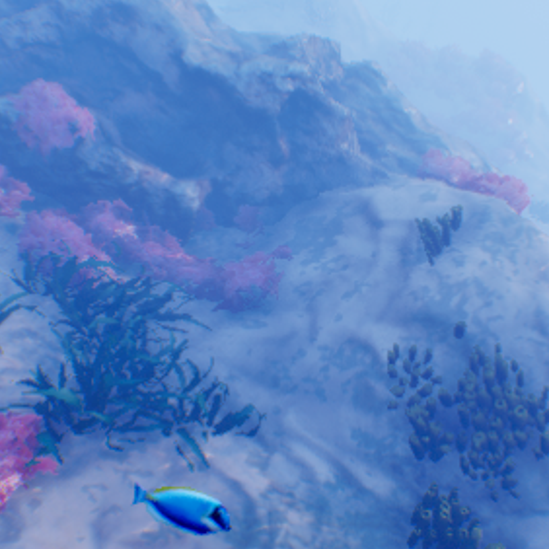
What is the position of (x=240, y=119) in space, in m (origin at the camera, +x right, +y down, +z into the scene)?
(-0.64, -3.22, 12.94)

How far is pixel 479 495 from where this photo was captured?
28.1ft

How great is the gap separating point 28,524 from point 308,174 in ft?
28.9

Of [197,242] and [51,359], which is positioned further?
[197,242]

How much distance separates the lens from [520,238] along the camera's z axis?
10.7m

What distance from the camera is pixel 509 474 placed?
27.5 ft

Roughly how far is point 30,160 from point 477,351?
851 cm

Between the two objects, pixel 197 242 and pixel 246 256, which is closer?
pixel 246 256

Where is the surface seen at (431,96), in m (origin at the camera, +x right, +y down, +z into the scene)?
(8.10, -9.13, 30.91)

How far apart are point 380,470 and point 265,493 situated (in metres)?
1.88

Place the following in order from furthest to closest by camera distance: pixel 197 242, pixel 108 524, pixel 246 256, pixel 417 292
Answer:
pixel 197 242, pixel 246 256, pixel 417 292, pixel 108 524

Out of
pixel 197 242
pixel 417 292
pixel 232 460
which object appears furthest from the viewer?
pixel 197 242

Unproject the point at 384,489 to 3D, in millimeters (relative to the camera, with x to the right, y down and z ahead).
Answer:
(1566, 2977, 8619)

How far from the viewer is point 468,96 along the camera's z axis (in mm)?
30146

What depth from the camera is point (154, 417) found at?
8.53 m

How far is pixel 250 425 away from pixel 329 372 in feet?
5.76

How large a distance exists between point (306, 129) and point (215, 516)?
1112cm

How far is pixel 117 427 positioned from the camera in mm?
8443

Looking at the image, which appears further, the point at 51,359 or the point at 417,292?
the point at 417,292

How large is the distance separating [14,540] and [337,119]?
32.4 feet

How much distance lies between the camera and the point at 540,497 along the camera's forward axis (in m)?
8.24

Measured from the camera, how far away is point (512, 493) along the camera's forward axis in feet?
27.3

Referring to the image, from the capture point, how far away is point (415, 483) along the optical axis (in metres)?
8.81
